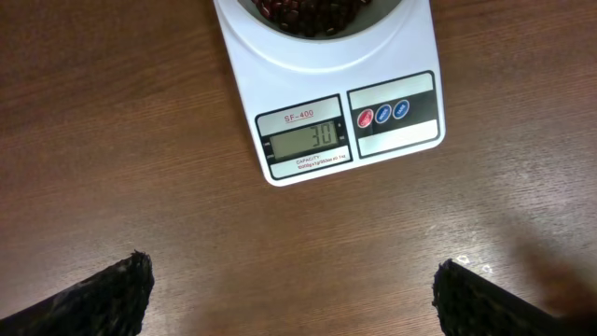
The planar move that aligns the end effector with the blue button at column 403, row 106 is 83 mm to the right and 11 mm up.
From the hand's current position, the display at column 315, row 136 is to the right.
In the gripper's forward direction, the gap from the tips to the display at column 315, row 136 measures 158 mm.
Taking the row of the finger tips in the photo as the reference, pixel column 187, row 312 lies below it.
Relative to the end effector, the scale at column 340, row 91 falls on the right.
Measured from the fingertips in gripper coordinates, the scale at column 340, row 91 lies 33 mm to the right, 23 mm up and 164 mm forward.
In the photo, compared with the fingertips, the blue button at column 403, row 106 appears higher.
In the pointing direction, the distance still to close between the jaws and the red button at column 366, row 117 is 162 mm.
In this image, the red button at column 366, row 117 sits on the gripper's right.
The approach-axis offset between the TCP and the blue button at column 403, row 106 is 164 mm.
